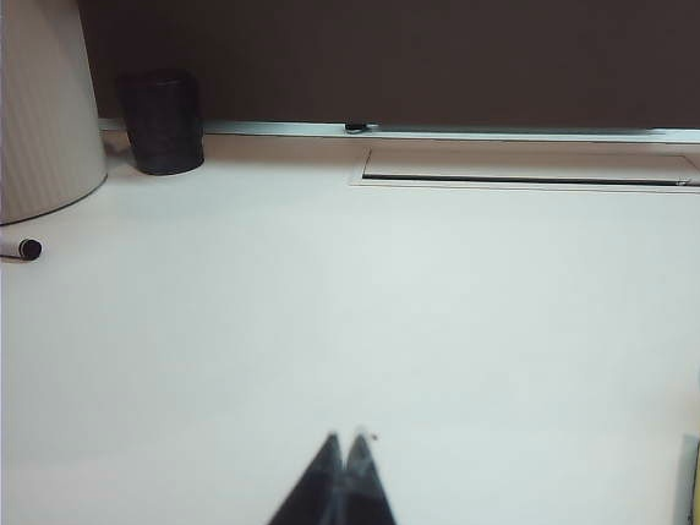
The black cup — real length in cm? Roughly is fine. Just the number.
11
Is a white vessel visible?
Yes
